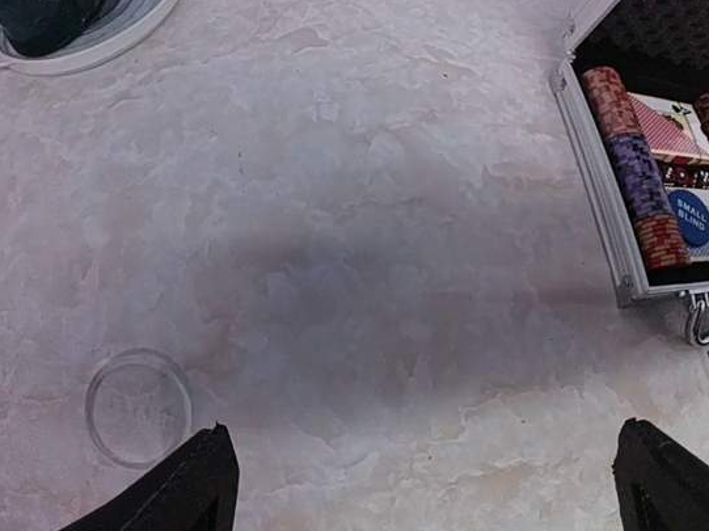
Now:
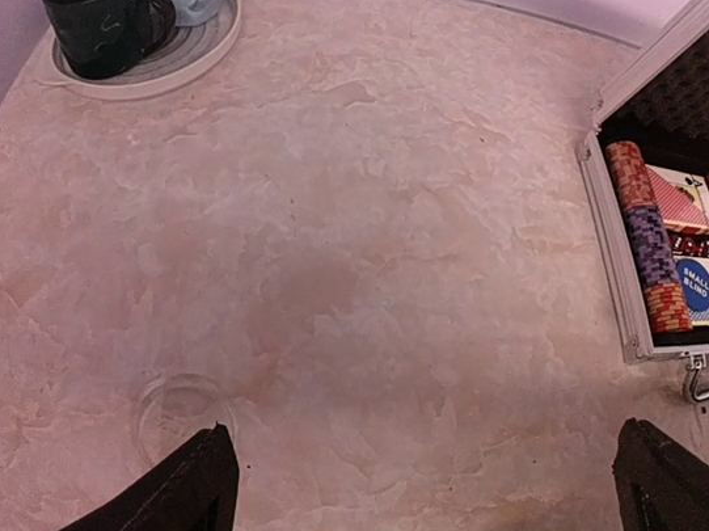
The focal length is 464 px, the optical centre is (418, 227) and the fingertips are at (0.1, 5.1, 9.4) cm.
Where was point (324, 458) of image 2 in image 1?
[286, 431]
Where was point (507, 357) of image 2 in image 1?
[485, 306]
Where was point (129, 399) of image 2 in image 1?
[79, 381]
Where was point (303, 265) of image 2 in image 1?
[253, 221]
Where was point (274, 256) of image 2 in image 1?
[222, 214]
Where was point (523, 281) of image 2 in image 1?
[499, 221]
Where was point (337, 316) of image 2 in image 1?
[292, 273]
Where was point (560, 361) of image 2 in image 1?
[545, 307]
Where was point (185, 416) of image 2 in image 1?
[135, 394]
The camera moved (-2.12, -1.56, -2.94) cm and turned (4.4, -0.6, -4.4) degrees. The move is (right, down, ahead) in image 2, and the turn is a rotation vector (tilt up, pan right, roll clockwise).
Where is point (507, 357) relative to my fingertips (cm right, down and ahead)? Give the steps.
Same point in image 1: (485, 306)
Lens distortion: too large to triangulate
Estimated depth ≈ 30.2 cm
Right of the camera ≈ 6.1 cm
Down from the camera ≈ 8.8 cm
From the fingertips = (right, down, depth) - fingertips = (6.1, 8.8, 30.2) - (0.1, 5.1, 9.4) = (6.0, 3.7, 20.8) cm
Between the fingers? no
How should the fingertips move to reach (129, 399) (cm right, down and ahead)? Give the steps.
Same point in image 1: (79, 381)
Lens distortion: too large to triangulate
Estimated depth ≈ 22.5 cm
Right of the camera ≈ -17.2 cm
Down from the camera ≈ 10.2 cm
From the fingertips = (right, down, depth) - fingertips = (-17.2, 10.2, 22.5) - (0.1, 5.1, 9.4) = (-17.3, 5.1, 13.1) cm
Between the fingers? no
